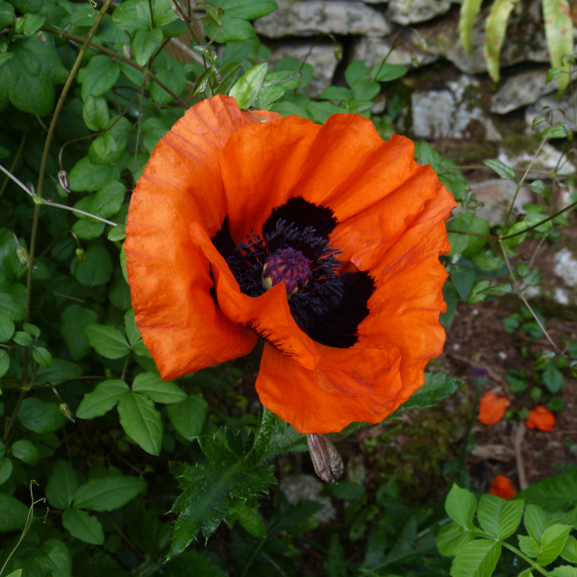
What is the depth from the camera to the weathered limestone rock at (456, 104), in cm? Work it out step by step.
Edge pixels: (412, 132), (500, 133)
Physical span across the view ≈ 9.0 cm
Span in the image = √((500 − 412)² + (133 − 132)²) = 88 px
Focal length ≈ 820 px
Distance from the camera = focal length × physical span / span in the image = 820 × 9.0 / 88 = 83.9 cm
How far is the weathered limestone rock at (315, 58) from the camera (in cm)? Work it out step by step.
Edge pixels: (268, 61), (338, 61)
Physical span across the view ≈ 7.4 cm
Span in the image = 338 − 268 = 70 px
Distance from the camera = focal length × physical span / span in the image = 820 × 7.4 / 70 = 86.7 cm
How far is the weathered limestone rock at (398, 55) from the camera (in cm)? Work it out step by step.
Edge pixels: (352, 56), (438, 56)
Physical span across the view ≈ 8.8 cm
Span in the image = 438 − 352 = 86 px
Distance from the camera = focal length × physical span / span in the image = 820 × 8.8 / 86 = 83.9 cm
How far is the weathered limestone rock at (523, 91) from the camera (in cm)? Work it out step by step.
Edge pixels: (490, 108), (557, 83)
Physical span across the view ≈ 7.1 cm
Span in the image = √((557 − 490)² + (108 − 83)²) = 72 px
Distance from the camera = focal length × physical span / span in the image = 820 × 7.1 / 72 = 80.9 cm
